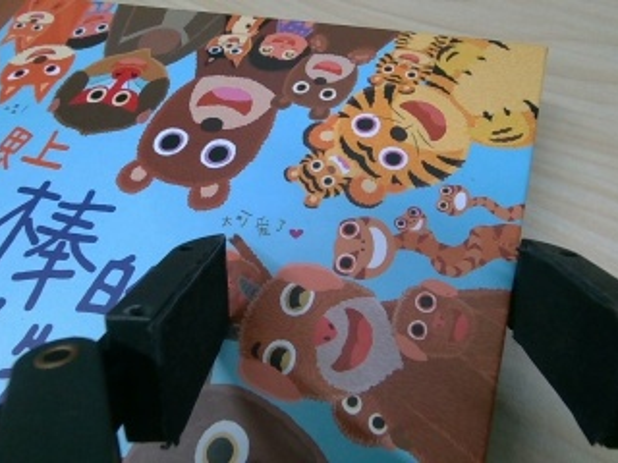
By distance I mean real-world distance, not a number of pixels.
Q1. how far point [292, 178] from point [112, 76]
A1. Approximately 0.096 metres.

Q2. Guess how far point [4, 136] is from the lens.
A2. Around 0.156 metres.

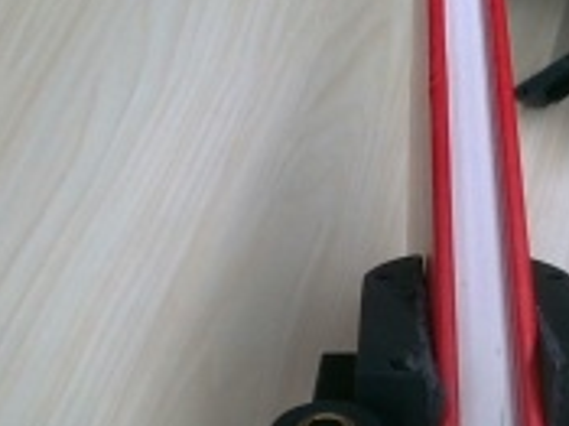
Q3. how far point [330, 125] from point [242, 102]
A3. Approximately 0.049 metres.

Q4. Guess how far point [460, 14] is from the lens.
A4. Around 0.109 metres.

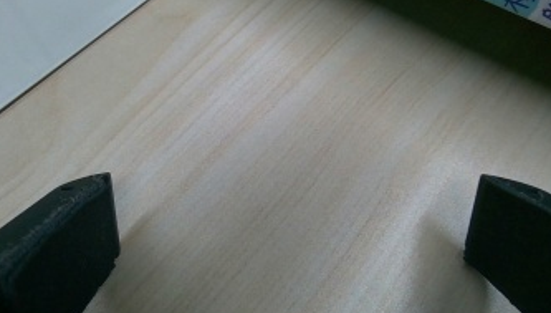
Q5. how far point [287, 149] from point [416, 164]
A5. Approximately 0.039 metres.

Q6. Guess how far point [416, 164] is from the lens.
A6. Around 0.110 metres.

